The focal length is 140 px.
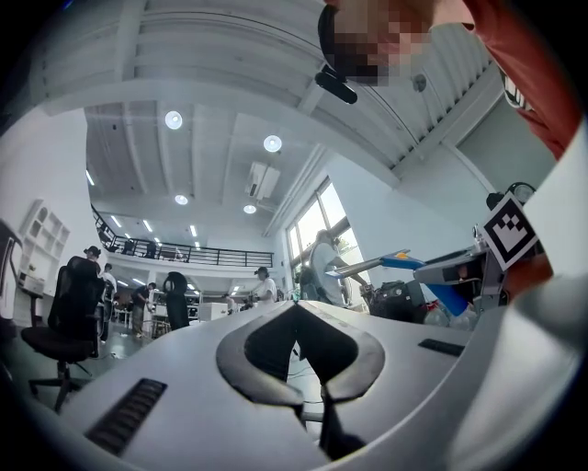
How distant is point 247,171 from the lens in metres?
5.33

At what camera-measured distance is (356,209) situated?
3.05 metres

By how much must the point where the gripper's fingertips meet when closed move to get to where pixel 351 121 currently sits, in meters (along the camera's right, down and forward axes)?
(0.730, -1.501, 1.350)

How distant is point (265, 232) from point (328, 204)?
384.6cm

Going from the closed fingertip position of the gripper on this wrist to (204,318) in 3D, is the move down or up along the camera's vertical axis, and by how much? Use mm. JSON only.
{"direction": "down", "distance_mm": 1157}

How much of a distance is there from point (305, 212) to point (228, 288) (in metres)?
5.51

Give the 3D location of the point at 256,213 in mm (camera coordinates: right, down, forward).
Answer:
(-1971, -1017, 7134)

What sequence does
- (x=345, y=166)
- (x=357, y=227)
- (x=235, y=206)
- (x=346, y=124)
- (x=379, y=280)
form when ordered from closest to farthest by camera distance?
1. (x=346, y=124)
2. (x=379, y=280)
3. (x=357, y=227)
4. (x=345, y=166)
5. (x=235, y=206)

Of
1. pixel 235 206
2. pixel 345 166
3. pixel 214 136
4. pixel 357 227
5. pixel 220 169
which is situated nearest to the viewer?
pixel 357 227

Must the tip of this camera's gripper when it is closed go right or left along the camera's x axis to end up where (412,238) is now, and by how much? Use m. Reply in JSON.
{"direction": "right", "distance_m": 1.967}

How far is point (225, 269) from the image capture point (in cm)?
561.8

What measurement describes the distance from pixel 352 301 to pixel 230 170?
20.496 feet

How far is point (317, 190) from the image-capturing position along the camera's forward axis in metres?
5.05

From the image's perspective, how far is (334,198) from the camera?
13.981 feet

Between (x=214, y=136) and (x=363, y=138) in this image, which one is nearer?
(x=363, y=138)

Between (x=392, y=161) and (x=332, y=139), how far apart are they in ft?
4.89

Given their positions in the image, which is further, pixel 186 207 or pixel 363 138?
pixel 186 207

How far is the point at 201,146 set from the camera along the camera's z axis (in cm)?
414.3

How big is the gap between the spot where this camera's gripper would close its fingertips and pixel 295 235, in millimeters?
6092

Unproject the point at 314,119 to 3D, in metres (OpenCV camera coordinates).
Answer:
(0.213, -1.206, 1.230)

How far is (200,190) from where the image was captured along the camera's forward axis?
5757mm

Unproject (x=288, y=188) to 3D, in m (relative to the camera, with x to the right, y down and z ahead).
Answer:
(-0.294, -2.049, 6.161)

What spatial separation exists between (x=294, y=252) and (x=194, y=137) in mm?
6014

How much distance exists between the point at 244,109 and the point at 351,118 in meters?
1.29

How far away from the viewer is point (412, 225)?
195.2cm

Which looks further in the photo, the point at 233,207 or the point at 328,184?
the point at 233,207

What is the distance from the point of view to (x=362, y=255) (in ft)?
9.11
